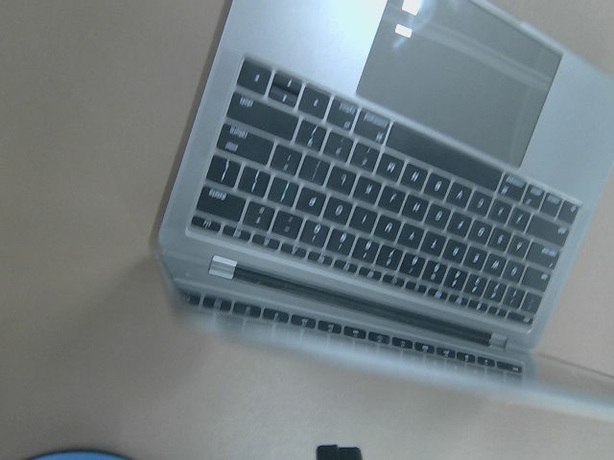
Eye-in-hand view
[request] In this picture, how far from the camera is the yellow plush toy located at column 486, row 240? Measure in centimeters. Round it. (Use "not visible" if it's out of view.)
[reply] not visible
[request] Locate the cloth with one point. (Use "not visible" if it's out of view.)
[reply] not visible
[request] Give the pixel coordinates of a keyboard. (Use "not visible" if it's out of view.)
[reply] column 383, row 230
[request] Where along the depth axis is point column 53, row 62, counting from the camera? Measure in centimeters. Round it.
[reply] 24
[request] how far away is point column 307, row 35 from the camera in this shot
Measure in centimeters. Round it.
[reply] 26
